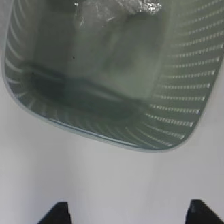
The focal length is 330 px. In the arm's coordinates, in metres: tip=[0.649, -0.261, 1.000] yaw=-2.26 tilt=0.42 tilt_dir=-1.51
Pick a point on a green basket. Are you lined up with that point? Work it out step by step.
Green basket: at (197, 71)
Where the gripper would land: (55, 136)
Offset right in the picture ~ 0.115 m
Offset up in the picture ~ 0.059 m
Picture right, in the arm's axes = (cos(yaw), sin(yaw)) = (cos(-2.26), sin(-2.26)) = (-0.636, -0.772)
Picture up, in the arm's axes = (-sin(yaw), cos(yaw)) = (0.772, -0.636)
Move = offset right * picture right + offset up * picture up = 0.115 * (-0.636, -0.772) + 0.059 * (0.772, -0.636) = (-0.028, -0.126) m
Target = tip + move = (0.649, -0.261) + (-0.028, -0.126) = (0.621, -0.387) m
Length of the move = sqrt((-0.028)**2 + (-0.126)**2) = 0.129 m
Lined up (within 0.02 m)? 0.129 >= 0.02, so no
